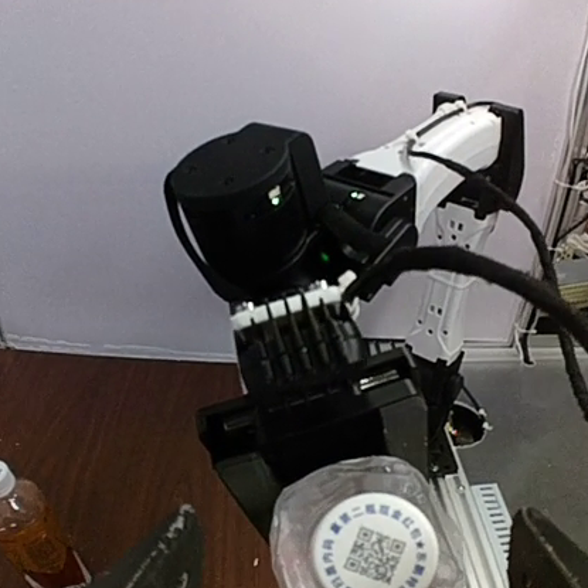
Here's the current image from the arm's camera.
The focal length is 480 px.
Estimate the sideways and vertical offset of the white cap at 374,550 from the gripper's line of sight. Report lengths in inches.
right 0.2 in, then down 0.2 in
